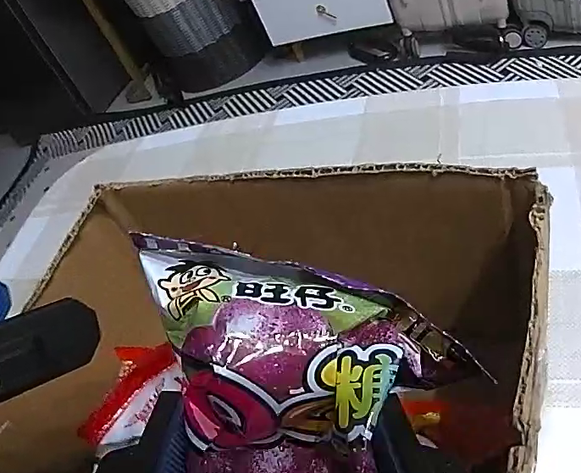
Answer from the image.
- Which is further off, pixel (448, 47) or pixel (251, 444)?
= pixel (448, 47)
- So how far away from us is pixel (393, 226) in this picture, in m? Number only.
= 0.20
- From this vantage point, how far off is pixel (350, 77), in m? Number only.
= 1.59
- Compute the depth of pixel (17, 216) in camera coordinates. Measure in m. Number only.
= 1.72
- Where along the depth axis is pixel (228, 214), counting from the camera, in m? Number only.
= 0.23
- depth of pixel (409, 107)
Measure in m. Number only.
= 0.39
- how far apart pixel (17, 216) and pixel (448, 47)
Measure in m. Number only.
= 1.61
